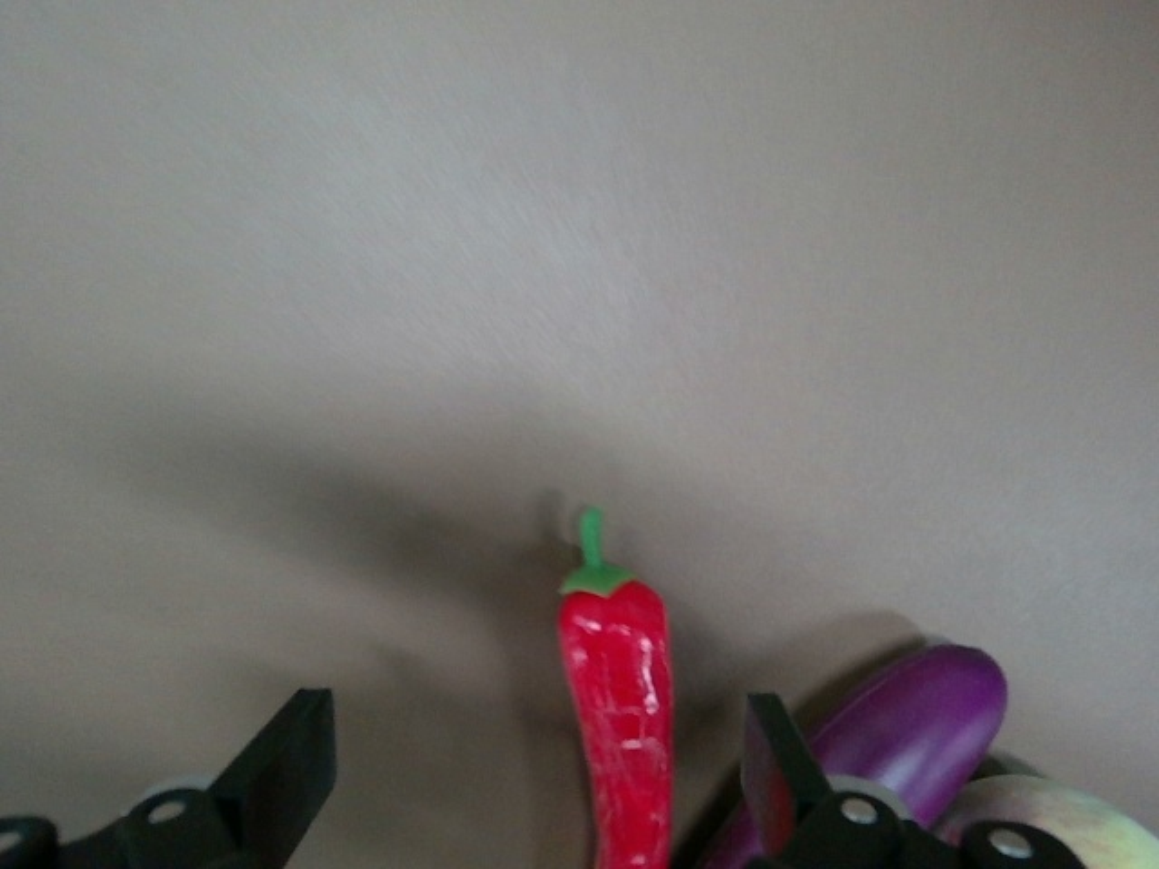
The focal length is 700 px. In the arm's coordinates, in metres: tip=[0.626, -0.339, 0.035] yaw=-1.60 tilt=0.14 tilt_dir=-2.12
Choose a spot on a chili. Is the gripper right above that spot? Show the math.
Chili: at (618, 717)
Spot straight below the gripper: (531, 625)
Error right in the picture ≈ 0.021 m
Error up in the picture ≈ -0.016 m
Picture right, in the arm's axes = (cos(yaw), sin(yaw)) = (cos(-1.60), sin(-1.60)) = (-0.029, -1.000)
Picture up, in the arm's axes = (-sin(yaw), cos(yaw)) = (1.000, -0.029)
Move = error right * picture right + error up * picture up = 0.021 * (-0.029, -1.000) + (-0.016) * (1.000, -0.029) = (-0.017, -0.021) m
Target = tip + move = (0.626, -0.339) + (-0.017, -0.021) = (0.609, -0.360) m
Distance to move = sqrt((-0.017)^2 + (-0.021)^2) = 0.027 m
Lined up (within 0.02 m)? 0.027 >= 0.02, so no
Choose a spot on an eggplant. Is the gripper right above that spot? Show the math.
Eggplant: at (906, 732)
Spot straight below the gripper: (531, 625)
Error right in the picture ≈ 0.102 m
Error up in the picture ≈ -0.025 m
Picture right, in the arm's axes = (cos(yaw), sin(yaw)) = (cos(-1.60), sin(-1.60)) = (-0.029, -1.000)
Picture up, in the arm's axes = (-sin(yaw), cos(yaw)) = (1.000, -0.029)
Move = error right * picture right + error up * picture up = 0.102 * (-0.029, -1.000) + (-0.025) * (1.000, -0.029) = (-0.028, -0.101) m
Target = tip + move = (0.626, -0.339) + (-0.028, -0.101) = (0.598, -0.440) m
Distance to move = sqrt((-0.028)^2 + (-0.101)^2) = 0.105 m
Lined up (within 0.02 m)? 0.105 >= 0.02, so no
